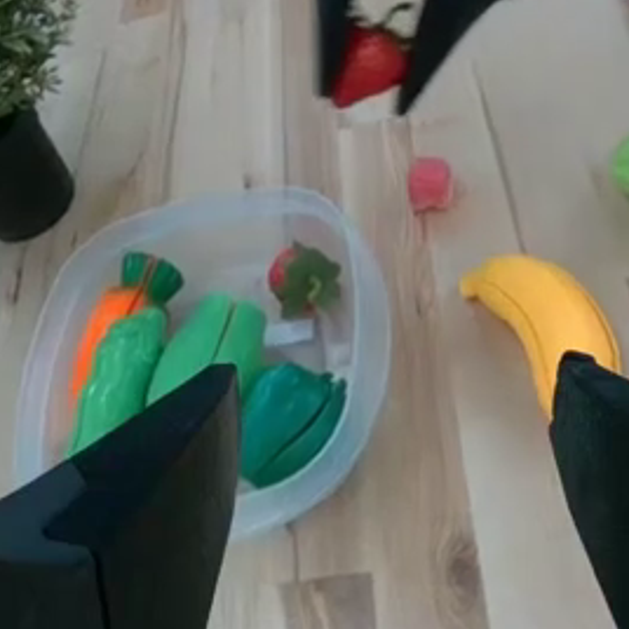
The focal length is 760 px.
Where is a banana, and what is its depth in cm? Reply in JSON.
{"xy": [517, 285], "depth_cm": 33.5}
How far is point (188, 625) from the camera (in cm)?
8.1
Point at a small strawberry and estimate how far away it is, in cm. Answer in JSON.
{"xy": [372, 73], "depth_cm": 30.9}
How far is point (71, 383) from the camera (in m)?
0.370
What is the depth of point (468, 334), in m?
0.360
